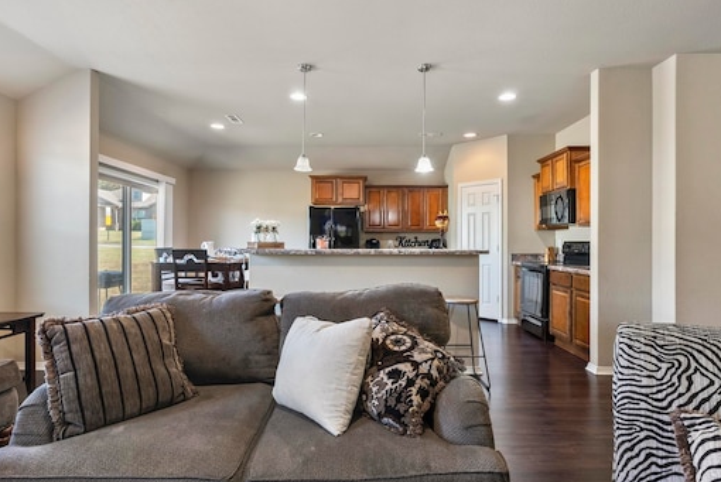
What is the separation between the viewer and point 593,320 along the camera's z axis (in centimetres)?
373

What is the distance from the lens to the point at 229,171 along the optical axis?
7.44m

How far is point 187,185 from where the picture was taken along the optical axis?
728 centimetres

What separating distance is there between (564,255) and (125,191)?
576 cm

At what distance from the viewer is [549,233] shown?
235 inches

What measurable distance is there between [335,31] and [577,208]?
10.9 ft

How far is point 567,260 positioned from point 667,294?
142 cm

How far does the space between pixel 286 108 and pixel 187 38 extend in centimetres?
174

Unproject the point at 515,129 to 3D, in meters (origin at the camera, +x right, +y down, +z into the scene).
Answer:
(2.09, -1.51, 5.67)

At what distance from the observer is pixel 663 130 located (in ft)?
11.4

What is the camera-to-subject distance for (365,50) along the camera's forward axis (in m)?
3.27

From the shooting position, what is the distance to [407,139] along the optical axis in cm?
624

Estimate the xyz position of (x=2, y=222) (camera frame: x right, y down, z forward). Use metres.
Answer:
(-3.00, -0.15, 3.49)

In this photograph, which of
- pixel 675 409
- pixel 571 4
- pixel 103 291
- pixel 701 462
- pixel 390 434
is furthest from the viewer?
pixel 103 291

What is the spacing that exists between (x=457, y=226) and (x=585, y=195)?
2284 mm

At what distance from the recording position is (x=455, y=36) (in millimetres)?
3041

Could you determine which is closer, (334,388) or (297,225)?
(334,388)

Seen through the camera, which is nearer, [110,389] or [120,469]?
[120,469]

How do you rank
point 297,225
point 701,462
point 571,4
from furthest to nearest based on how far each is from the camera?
point 297,225, point 571,4, point 701,462

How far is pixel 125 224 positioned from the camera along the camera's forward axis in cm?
586

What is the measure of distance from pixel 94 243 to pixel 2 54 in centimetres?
154

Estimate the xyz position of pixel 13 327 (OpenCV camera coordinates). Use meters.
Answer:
(-2.44, 0.61, 2.94)

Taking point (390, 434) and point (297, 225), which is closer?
point (390, 434)
